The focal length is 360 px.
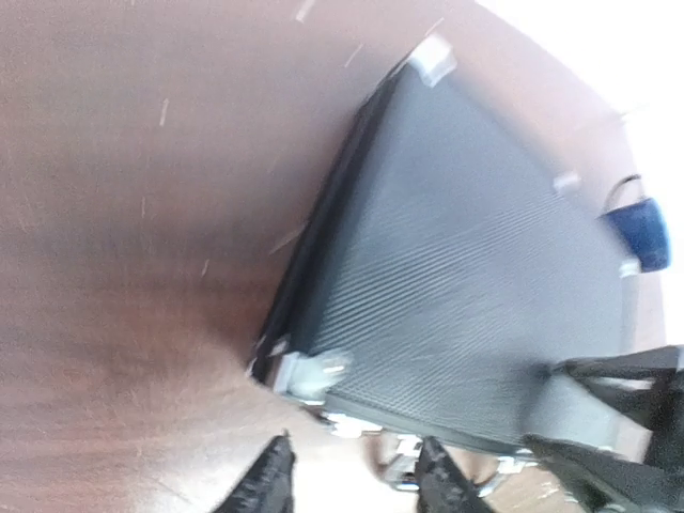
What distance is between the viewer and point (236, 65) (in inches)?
7.46

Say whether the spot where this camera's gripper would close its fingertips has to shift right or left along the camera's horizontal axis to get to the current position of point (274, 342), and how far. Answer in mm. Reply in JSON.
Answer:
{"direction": "left", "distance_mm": 32}

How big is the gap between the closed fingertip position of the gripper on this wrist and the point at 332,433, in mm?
101

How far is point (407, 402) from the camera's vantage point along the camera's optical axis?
0.450ft

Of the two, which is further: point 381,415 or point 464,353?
point 464,353

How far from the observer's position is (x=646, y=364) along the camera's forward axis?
141 mm

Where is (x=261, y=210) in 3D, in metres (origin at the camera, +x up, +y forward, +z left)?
(0.030, 0.186, 0.048)

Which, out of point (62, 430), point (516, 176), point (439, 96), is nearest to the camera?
point (62, 430)

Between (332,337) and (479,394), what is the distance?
82 mm

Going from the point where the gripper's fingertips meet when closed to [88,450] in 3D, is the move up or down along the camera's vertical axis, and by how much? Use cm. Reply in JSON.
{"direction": "down", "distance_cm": 3.5}

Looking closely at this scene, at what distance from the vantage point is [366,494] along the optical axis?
189 mm

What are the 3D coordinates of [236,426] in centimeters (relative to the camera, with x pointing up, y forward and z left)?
(-8.0, 16.3, 5.8)

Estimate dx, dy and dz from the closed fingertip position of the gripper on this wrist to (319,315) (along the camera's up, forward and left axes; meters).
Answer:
(0.036, 0.033, 0.012)

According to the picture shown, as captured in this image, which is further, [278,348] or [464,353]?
[464,353]

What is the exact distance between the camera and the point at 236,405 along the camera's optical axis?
0.165 metres

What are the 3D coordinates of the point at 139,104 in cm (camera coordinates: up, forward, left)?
(8.9, 16.0, 11.6)

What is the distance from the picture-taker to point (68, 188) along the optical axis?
13.9 centimetres

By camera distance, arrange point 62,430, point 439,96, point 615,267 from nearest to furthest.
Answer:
point 62,430 < point 439,96 < point 615,267

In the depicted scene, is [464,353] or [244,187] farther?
[244,187]

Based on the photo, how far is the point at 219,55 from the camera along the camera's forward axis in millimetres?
185

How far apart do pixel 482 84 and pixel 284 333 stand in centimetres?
30.3

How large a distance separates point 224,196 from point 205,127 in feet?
0.137

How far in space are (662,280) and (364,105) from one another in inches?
26.67

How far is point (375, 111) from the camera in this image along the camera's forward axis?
0.580ft

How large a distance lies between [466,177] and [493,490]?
0.240 m

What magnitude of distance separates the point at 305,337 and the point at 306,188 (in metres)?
0.105

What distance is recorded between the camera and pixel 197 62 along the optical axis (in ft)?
0.583
